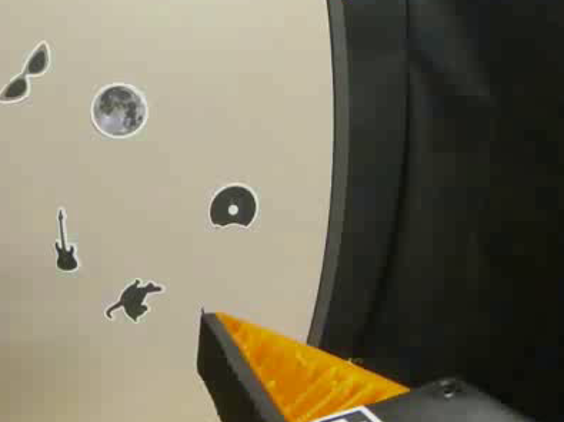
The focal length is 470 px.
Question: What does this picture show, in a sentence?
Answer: A wrist-camera view of a light surface decorated with small dark and grey stickers, with part of an orange and black gripper in front of it.

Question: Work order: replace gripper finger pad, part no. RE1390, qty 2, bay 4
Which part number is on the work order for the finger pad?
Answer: RE1390

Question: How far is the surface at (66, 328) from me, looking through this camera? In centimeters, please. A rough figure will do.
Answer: 39 cm or so.

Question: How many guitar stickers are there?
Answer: Just one

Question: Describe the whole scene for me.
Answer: A pale beige surface with a curved dark edge carries several white-bordered stickers, including a moon, a guitar, sunglasses, a dark disc and a dark animal shape. A black and orange gripper finger comes in from the bottom. The right side is mostly black material.

